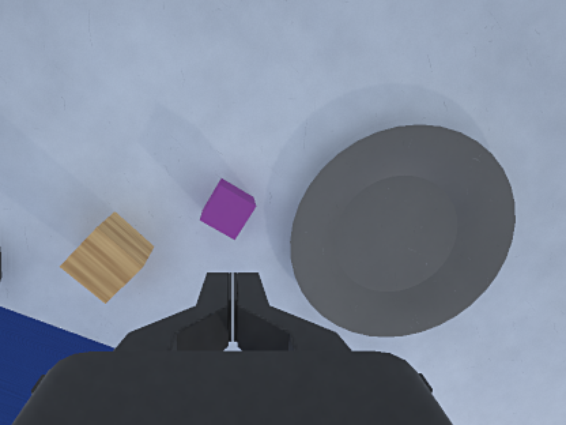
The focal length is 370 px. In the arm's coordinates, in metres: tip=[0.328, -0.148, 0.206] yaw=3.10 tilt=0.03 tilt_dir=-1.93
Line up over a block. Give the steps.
Block: pixel (227, 209)
Where the gripper would land: (231, 204)
Offset right in the picture: about -0.002 m
Offset up in the picture: about -0.003 m
Picture right, in the arm's axes = (cos(yaw), sin(yaw)) = (cos(3.10), sin(3.10)) = (-0.999, 0.042)
Picture up, in the arm's axes = (-sin(yaw), cos(yaw)) = (-0.042, -0.999)
Move = offset right * picture right + offset up * picture up = -0.002 * (-0.999, 0.042) + (-0.003) * (-0.042, -0.999) = (0.002, 0.003) m
Target = tip + move = (0.328, -0.148) + (0.002, 0.003) = (0.330, -0.145) m
Length of the move = sqrt(0.002^2 + 0.003^2) = 0.004 m
Already lined up (within 0.02 m)? 0.004 < 0.02, so yes
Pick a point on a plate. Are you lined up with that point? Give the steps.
Plate: pixel (403, 230)
Where the gripper would land: (231, 204)
Offset right in the picture: about 0.148 m
Offset up in the picture: about -0.031 m
Picture right, in the arm's axes = (cos(yaw), sin(yaw)) = (cos(3.10), sin(3.10)) = (-0.999, 0.042)
Picture up, in the arm's axes = (-sin(yaw), cos(yaw)) = (-0.042, -0.999)
Move = offset right * picture right + offset up * picture up = 0.148 * (-0.999, 0.042) + (-0.031) * (-0.042, -0.999) = (-0.147, 0.037) m
Target = tip + move = (0.328, -0.148) + (-0.147, 0.037) = (0.181, -0.111) m
Length of the move = sqrt((-0.147)^2 + 0.037^2) = 0.152 m
Lined up (within 0.02 m)? 0.152 >= 0.02, so no
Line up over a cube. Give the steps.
Cube: pixel (108, 258)
Where the gripper would land: (231, 204)
Offset right in the picture: about -0.093 m
Offset up in the picture: about -0.038 m
Picture right, in the arm's axes = (cos(yaw), sin(yaw)) = (cos(3.10), sin(3.10)) = (-0.999, 0.042)
Picture up, in the arm's axes = (-sin(yaw), cos(yaw)) = (-0.042, -0.999)
Move = offset right * picture right + offset up * picture up = -0.093 * (-0.999, 0.042) + (-0.038) * (-0.042, -0.999) = (0.095, 0.034) m
Target = tip + move = (0.328, -0.148) + (0.095, 0.034) = (0.423, -0.114) m
Length of the move = sqrt(0.095^2 + 0.034^2) = 0.101 m
Already lined up (within 0.02 m)? 0.101 >= 0.02, so no
